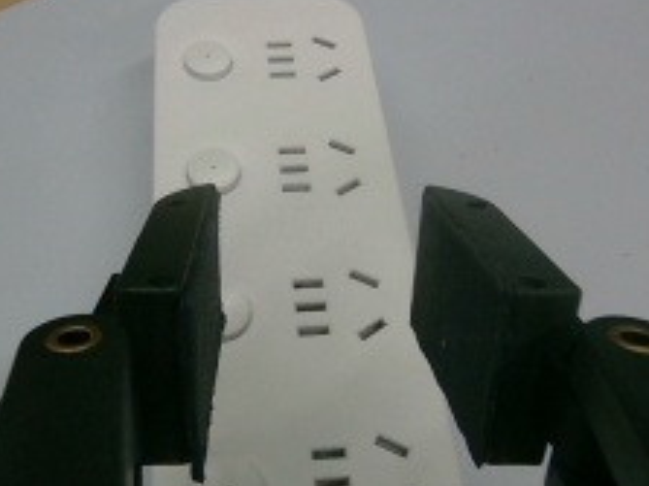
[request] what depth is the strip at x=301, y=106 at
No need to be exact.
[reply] I'd say 19 centimeters.
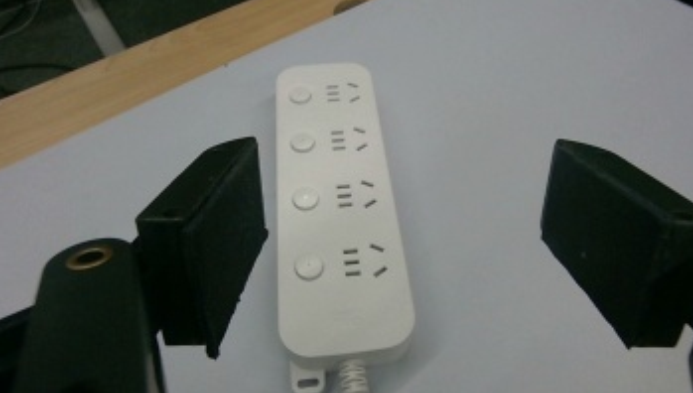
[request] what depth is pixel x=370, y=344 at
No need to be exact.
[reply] I'd say 21 centimeters.
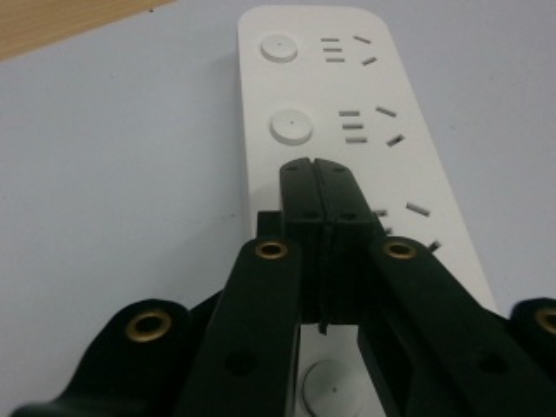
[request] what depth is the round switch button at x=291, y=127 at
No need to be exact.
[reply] I'd say 13 centimeters.
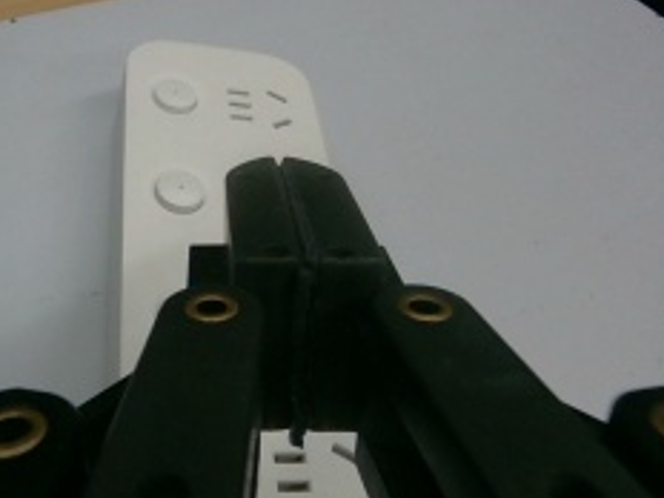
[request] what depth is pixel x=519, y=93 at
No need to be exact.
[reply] I'd say 34 centimeters.
